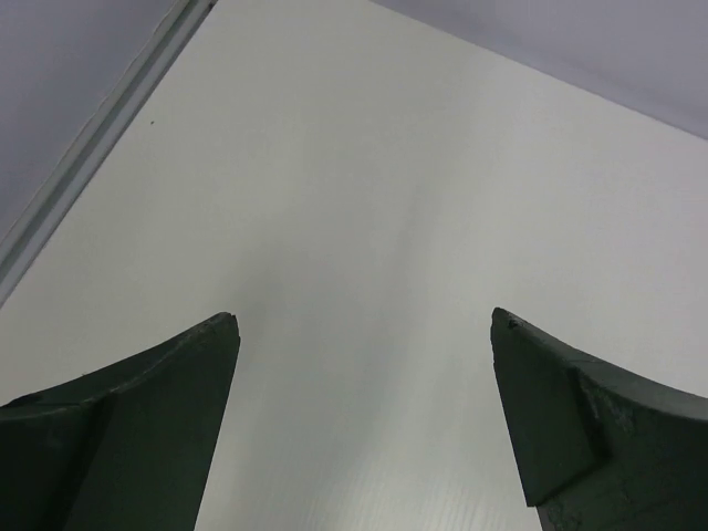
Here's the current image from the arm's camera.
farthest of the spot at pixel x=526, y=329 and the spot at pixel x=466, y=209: the spot at pixel x=466, y=209
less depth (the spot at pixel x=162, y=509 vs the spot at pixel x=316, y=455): the spot at pixel x=162, y=509
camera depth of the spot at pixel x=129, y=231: 344 millimeters
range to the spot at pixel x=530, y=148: 443 millimeters
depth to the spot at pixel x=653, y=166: 463 millimeters
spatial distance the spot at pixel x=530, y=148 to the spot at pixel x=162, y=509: 447 millimeters
